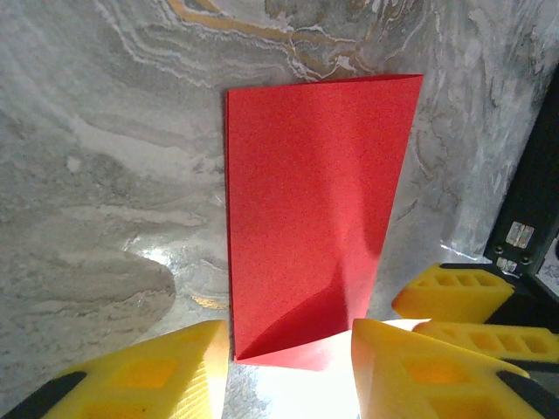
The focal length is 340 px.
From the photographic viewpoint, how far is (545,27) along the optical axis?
27.7 centimetres

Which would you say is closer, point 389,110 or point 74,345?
point 74,345

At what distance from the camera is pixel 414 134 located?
169 millimetres

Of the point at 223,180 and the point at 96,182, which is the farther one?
the point at 223,180

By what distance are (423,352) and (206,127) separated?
0.228ft

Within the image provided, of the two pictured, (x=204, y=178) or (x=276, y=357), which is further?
(x=276, y=357)

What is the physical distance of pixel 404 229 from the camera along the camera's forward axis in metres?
0.210

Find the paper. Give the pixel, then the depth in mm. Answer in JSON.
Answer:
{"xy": [306, 192], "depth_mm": 117}

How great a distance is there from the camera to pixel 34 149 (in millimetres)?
58

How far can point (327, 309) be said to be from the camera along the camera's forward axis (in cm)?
16.1

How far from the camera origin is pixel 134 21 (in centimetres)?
6.2

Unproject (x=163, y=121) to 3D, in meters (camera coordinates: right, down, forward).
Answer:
(-0.026, -0.019, 0.074)

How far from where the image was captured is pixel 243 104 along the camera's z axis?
0.283 feet

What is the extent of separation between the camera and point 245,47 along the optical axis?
8.1cm

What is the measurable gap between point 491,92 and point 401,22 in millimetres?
151

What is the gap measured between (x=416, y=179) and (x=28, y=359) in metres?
0.183

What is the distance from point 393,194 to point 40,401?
0.487 feet

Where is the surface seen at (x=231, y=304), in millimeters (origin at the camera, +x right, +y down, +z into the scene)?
(-17, 31, 114)
